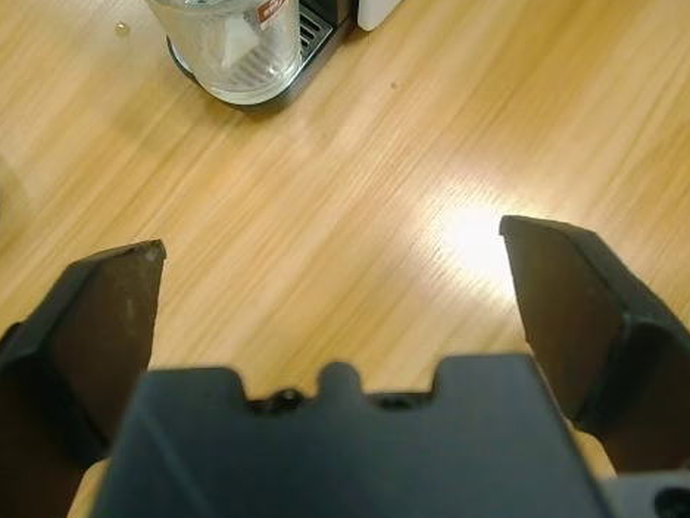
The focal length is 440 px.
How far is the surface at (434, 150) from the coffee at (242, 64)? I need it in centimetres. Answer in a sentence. It's about 13 cm.
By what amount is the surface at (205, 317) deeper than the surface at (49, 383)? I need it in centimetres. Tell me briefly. Just about 19 cm.
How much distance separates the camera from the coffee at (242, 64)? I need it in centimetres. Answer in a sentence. That's 22 cm.
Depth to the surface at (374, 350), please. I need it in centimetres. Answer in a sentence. That's 27 cm.
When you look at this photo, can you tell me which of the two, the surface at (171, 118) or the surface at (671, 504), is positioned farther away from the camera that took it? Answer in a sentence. The surface at (171, 118) is further away.
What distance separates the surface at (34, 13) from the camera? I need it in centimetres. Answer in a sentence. It's about 28 cm away.
